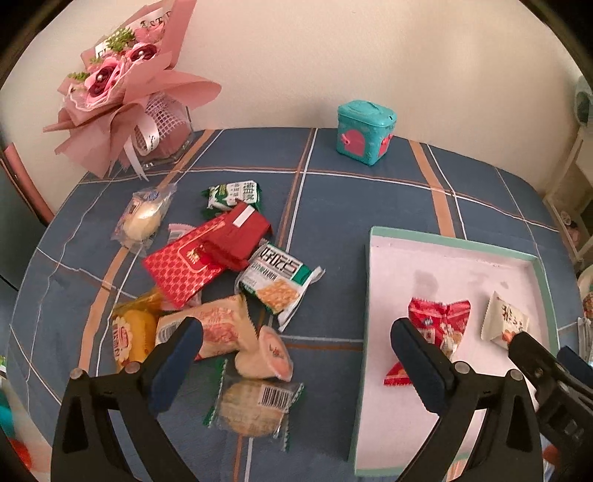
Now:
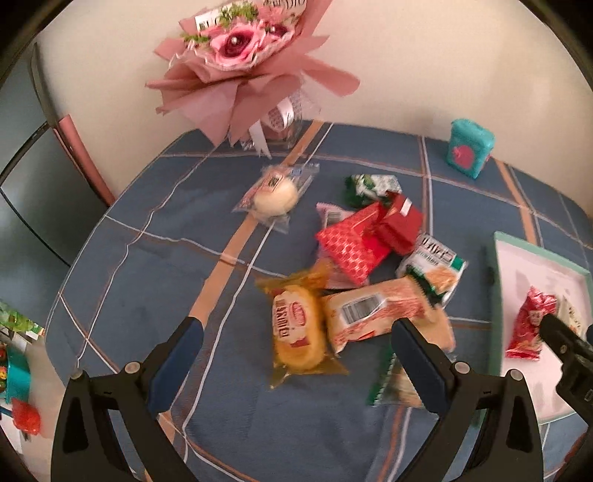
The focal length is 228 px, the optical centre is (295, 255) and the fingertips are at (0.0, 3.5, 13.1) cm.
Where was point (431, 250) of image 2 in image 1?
[271, 262]
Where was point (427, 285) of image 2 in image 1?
[260, 304]
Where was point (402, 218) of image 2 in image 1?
[233, 230]
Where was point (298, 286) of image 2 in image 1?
[136, 309]
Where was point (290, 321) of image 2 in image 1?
[120, 343]
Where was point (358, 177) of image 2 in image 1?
[213, 188]
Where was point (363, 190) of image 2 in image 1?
[213, 202]
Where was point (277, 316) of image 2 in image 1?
[113, 338]
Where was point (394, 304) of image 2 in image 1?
[203, 329]
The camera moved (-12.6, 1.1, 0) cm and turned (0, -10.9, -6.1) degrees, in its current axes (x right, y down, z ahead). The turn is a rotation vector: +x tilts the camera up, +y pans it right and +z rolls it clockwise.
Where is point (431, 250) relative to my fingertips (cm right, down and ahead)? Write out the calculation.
In image 1: (271, 262)
Lens distortion: too large to triangulate
Estimated depth ≈ 21.0 cm
Right of the camera ≈ 14.4 cm
Down from the camera ≈ -0.5 cm
Offset = (right, down, depth) - fingertips = (14.4, -0.5, 21.0) - (0.0, 3.5, 13.1) = (14.4, -4.0, 7.9) cm
Between the fingers? no
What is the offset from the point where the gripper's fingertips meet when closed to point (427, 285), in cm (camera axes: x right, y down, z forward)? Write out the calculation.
In image 1: (260, 304)
Lens distortion: too large to triangulate
Estimated depth ≈ 19.7 cm
Right of the camera ≈ 13.1 cm
Down from the camera ≈ 3.0 cm
Offset = (right, down, depth) - fingertips = (13.1, 3.0, 19.7) - (0.0, 3.5, 13.1) = (13.1, -0.5, 6.6) cm
Between the fingers? no
